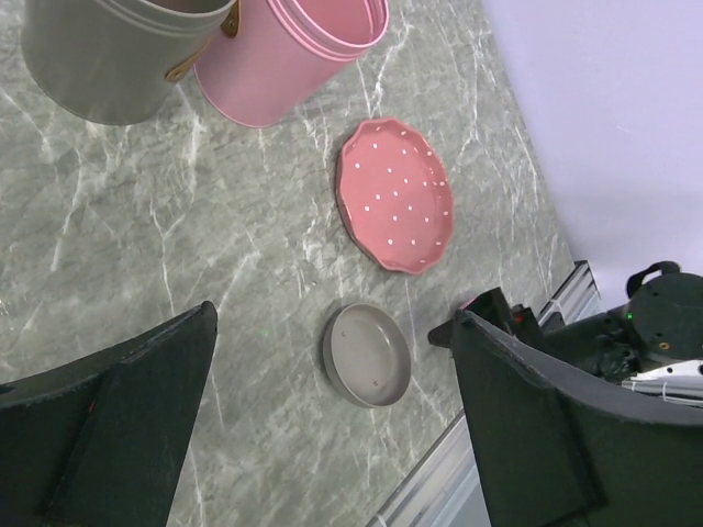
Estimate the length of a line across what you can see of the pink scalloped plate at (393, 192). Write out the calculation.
Real size ≈ 19.2 cm
Edges: (395, 120), (395, 270)
Size in the image = 270 - 120 = 150 px
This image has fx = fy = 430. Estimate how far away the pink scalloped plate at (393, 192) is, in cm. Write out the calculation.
Distance from the camera = focal length * real size / size in the image = 430 * 19.2 / 150 = 55.0 cm
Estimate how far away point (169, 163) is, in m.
0.376
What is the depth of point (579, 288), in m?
0.858
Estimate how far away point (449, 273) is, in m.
0.602
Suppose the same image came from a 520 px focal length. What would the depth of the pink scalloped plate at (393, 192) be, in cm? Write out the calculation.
Distance from the camera = focal length * real size / size in the image = 520 * 19.2 / 150 = 66.6 cm
